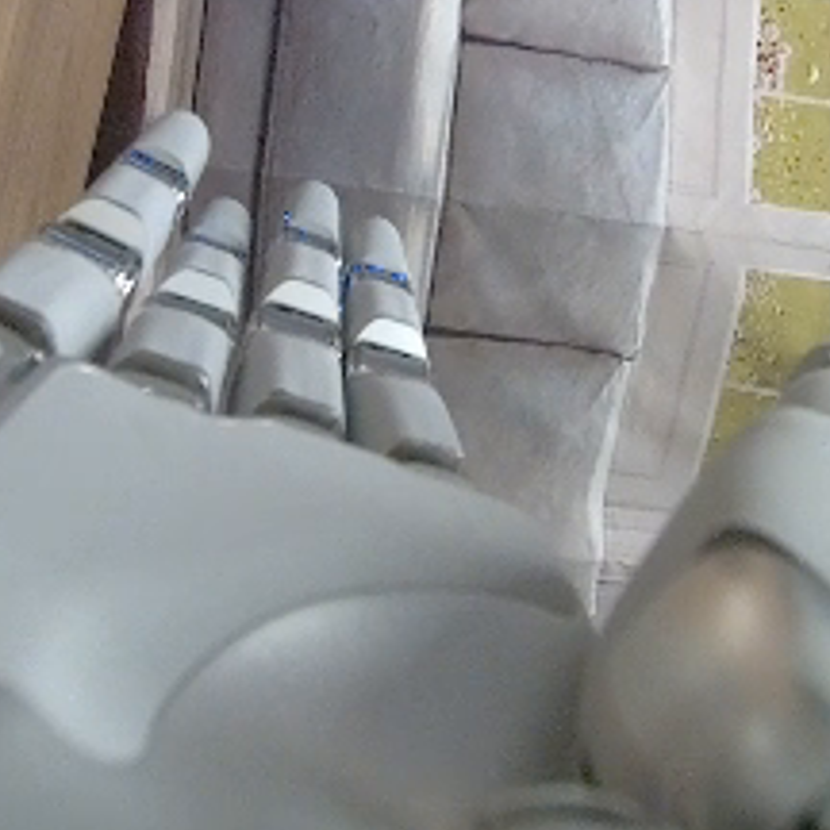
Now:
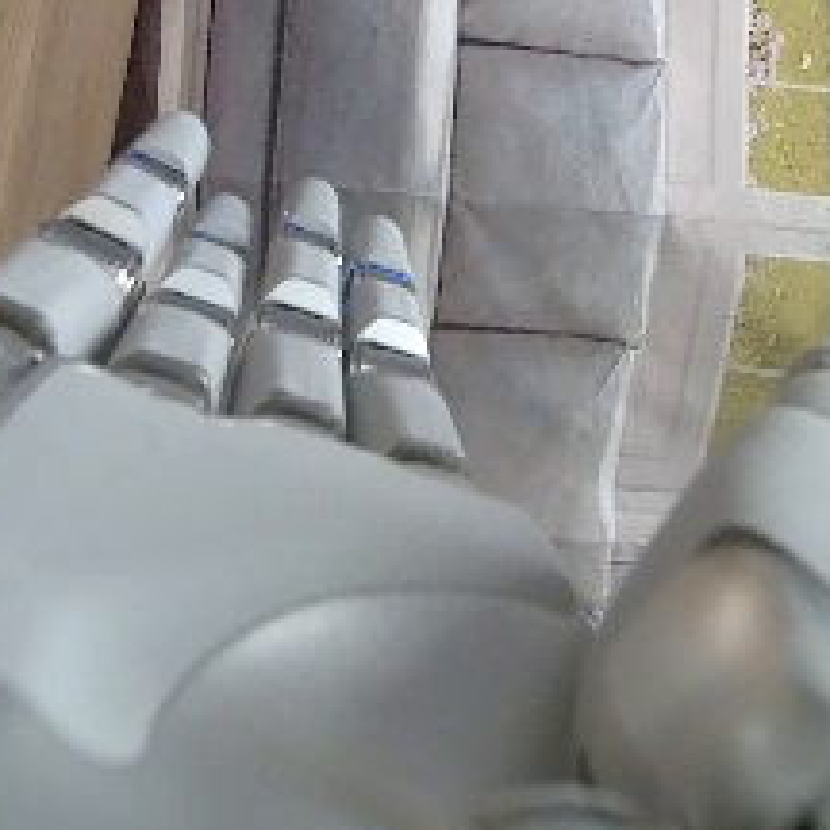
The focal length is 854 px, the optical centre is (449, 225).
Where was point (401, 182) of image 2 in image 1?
[397, 181]
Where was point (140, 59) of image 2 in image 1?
[130, 39]
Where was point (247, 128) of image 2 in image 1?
[239, 118]
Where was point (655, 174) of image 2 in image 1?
[657, 183]
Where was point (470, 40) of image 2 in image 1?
[472, 37]
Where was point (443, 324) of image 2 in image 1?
[436, 329]
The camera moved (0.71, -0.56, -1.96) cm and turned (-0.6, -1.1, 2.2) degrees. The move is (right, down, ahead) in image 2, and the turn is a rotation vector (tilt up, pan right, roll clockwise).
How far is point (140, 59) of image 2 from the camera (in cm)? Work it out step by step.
Same point in image 1: (130, 39)
Lens distortion: small, but non-square pixels can throw off triangulation
Depth by eye ≈ 57.4 cm
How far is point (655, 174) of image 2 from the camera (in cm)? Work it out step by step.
Same point in image 1: (657, 183)
Lens distortion: small
Corrected for the turn = (657, 183) rotated by (0.6, 1.1, -2.2) degrees = (673, 165)
Disparity in x = 673 − 655 = 18 px
Pixels from centre = 673 − 449 = 224 px
Depth = (focal length × move right − pixels from centre × move ahead) / disparity = (854 × 0.71 − 224 × (-1.96)) / 18 = (606.34 − (-439.04)) / 18 = 1045.38 / 18 = 58.1 cm
